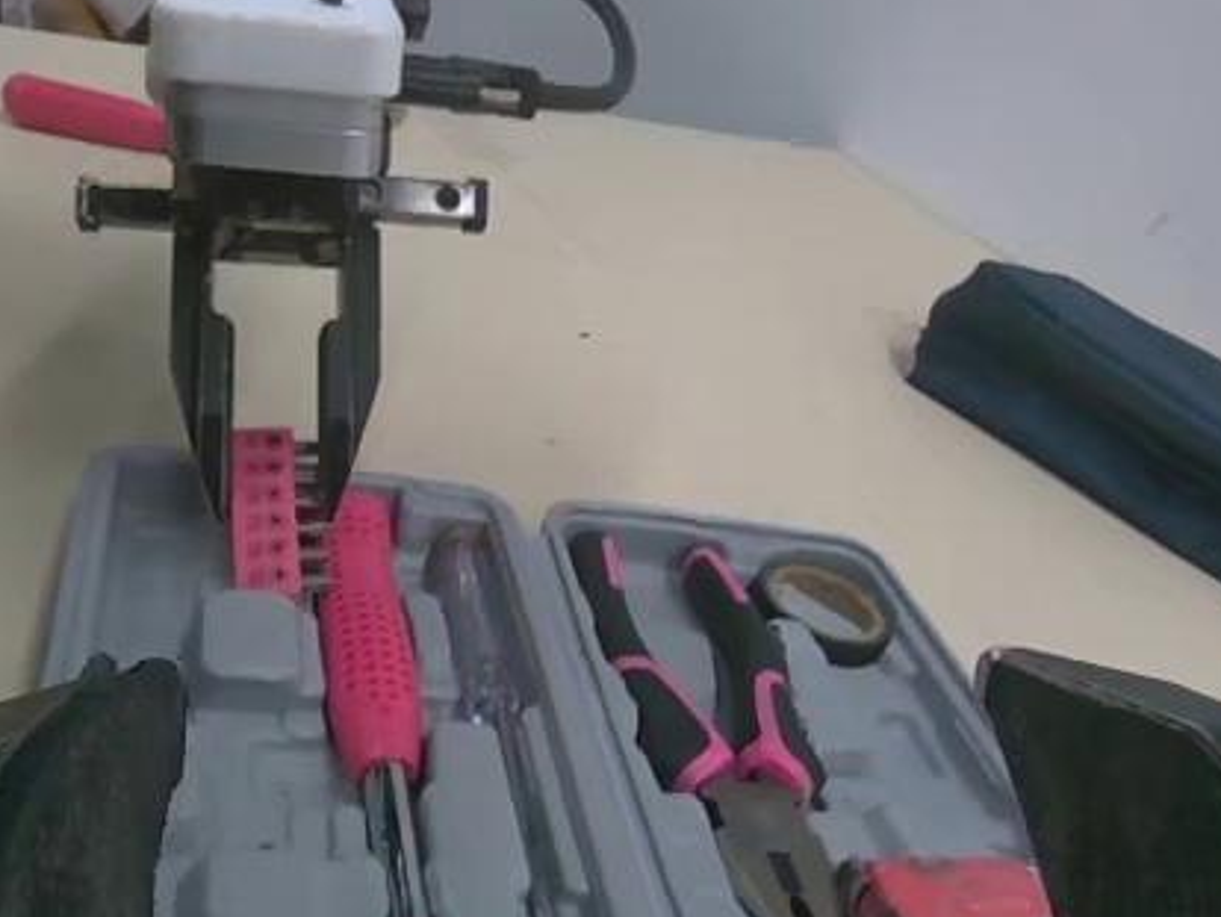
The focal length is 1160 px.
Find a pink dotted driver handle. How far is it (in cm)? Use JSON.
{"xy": [373, 691], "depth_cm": 25.8}
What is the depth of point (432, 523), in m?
0.324
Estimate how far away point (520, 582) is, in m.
0.307
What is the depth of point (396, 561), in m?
0.312
